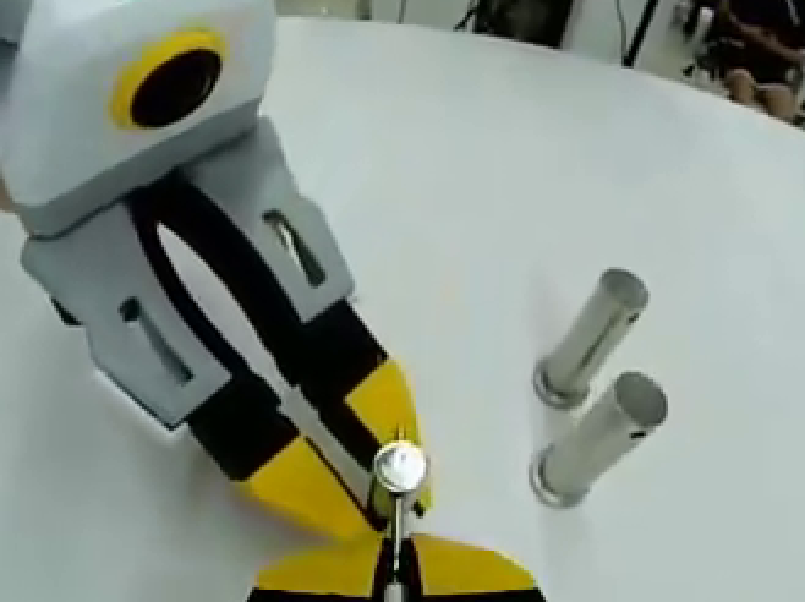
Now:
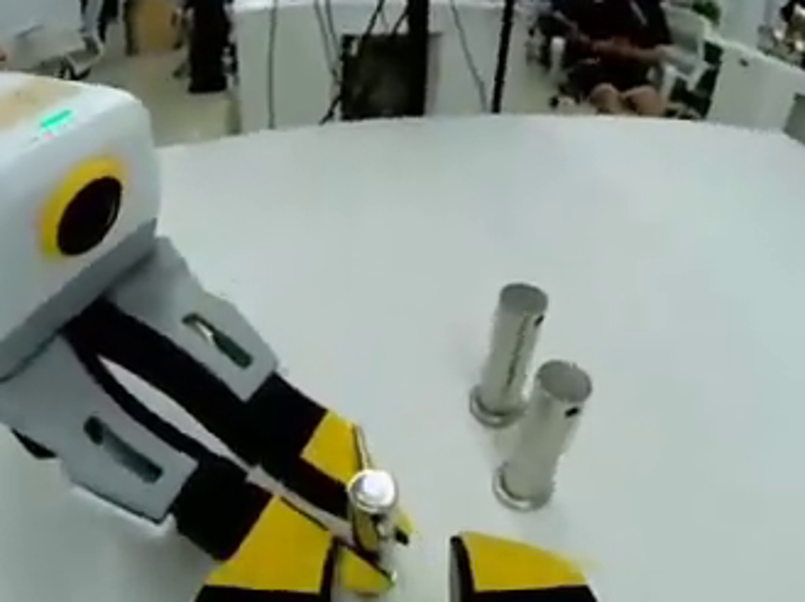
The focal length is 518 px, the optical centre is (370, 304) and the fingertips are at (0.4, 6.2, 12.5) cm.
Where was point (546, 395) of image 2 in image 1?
[617, 408]
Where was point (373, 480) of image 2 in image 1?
[405, 457]
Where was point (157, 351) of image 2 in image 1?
[228, 243]
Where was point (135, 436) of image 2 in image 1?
[174, 332]
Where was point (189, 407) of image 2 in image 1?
[246, 312]
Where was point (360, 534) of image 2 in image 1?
[376, 500]
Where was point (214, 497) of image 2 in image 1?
[238, 418]
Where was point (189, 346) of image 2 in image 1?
[262, 247]
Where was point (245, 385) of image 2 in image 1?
[310, 305]
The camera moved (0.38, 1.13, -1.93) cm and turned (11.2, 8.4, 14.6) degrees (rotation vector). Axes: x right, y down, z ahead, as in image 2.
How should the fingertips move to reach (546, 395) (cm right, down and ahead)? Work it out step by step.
Same point in image 1: (617, 408)
Lens distortion: noticeable, but triangulation still works here
Corrected for the turn = (617, 408) rotated by (-11.2, -8.4, -14.6) degrees = (569, 451)
Disparity in y = 451 − 395 = 56 px
Pixels from centre = 451 − 304 = 147 px
Depth = (focal length × move down − pixels from centre × move ahead) ÷ disparity = (518 × 1.13 − 147 × (-1.93)) ÷ 56 = (585.34 − (-283.71)) ÷ 56 = 869.05 ÷ 56 = 15.5 cm
Right of the camera ≈ 5.5 cm
Down from the camera ≈ 2.9 cm
From the fingertips = (right, down, depth) − fingertips = (5.5, 2.9, 15.5) − (0.4, 6.2, 12.5) = (5.1, -3.3, 3.0) cm
Between the fingers? no
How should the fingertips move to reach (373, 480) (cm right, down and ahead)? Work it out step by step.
Same point in image 1: (405, 457)
Lens distortion: small
Corrected for the turn = (405, 457) rotated by (-11.2, -8.4, -14.6) degrees = (383, 568)
Disparity in y = 568 − 480 = 88 px
Pixels from centre = 568 − 304 = 264 px
Depth = (focal length × move down − pixels from centre × move ahead) ÷ disparity = (518 × 1.13 − 264 × (-1.93)) ÷ 88 = (585.34 − (-509.52)) ÷ 88 = 1094.86 ÷ 88 = 12.4 cm
Right of the camera ≈ 0.1 cm
Down from the camera ≈ 4.4 cm
From the fingertips = (right, down, depth) − fingertips = (0.1, 4.4, 12.4) − (0.4, 6.2, 12.5) = (-0.3, -1.8, -0.1) cm
Between the fingers? maybe
